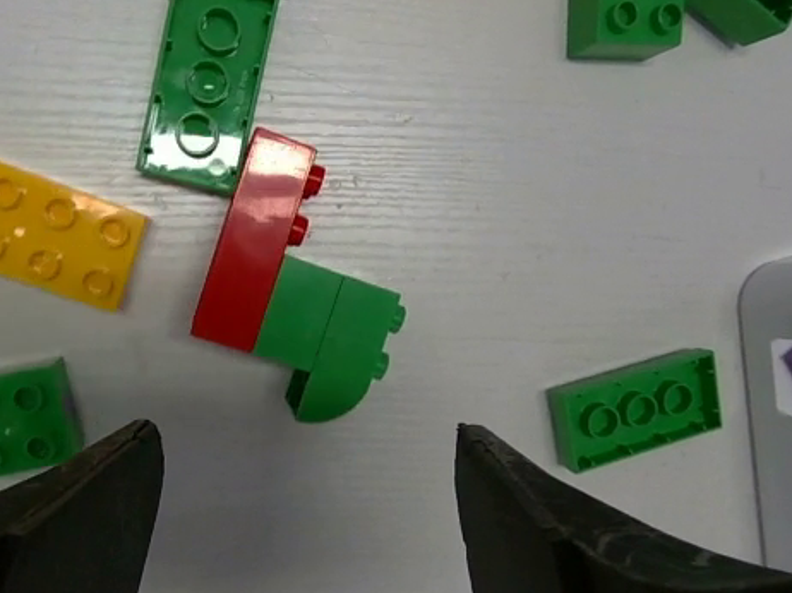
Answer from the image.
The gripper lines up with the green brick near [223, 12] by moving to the left.
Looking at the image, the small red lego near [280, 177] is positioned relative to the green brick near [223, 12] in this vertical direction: down.
